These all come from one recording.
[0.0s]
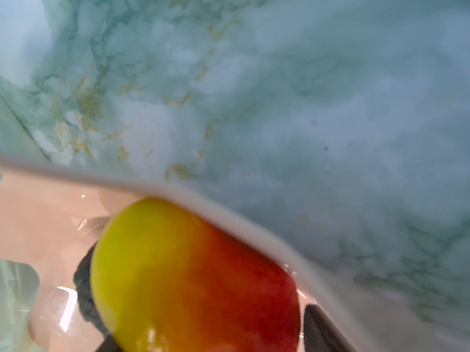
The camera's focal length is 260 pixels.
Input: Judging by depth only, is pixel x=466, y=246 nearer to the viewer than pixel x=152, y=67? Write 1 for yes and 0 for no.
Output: 1
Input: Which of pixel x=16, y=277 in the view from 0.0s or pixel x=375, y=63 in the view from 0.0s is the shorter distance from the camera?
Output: Pixel x=375, y=63 in the view from 0.0s is the nearer one.
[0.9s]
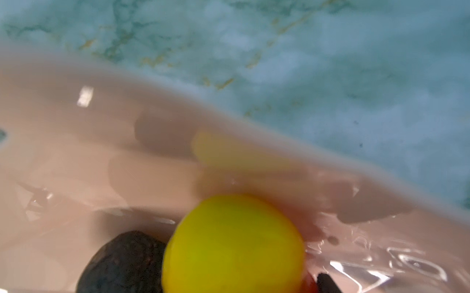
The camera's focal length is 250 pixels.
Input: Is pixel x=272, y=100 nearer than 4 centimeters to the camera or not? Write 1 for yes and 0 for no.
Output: 0
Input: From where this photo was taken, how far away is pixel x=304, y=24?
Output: I'd estimate 7.2 centimeters.
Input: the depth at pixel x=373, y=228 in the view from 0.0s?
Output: It's 8.2 centimeters away.
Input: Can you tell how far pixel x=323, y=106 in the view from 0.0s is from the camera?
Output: The depth is 7.2 centimeters.
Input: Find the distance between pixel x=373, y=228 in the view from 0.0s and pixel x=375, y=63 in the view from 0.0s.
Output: Roughly 4.5 centimeters.
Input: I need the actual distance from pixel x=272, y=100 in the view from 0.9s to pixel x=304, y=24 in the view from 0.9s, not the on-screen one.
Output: They're about 2.4 centimeters apart.
